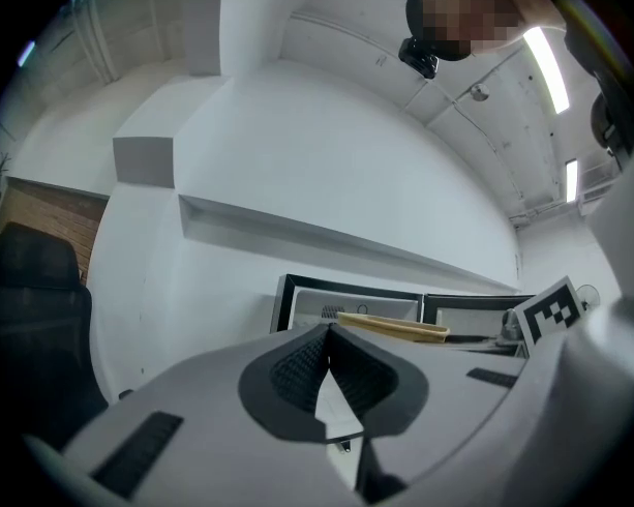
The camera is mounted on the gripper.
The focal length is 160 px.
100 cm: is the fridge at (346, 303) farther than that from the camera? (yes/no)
No

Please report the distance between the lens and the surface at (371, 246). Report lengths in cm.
84.1

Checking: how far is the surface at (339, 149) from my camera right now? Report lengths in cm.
79.8

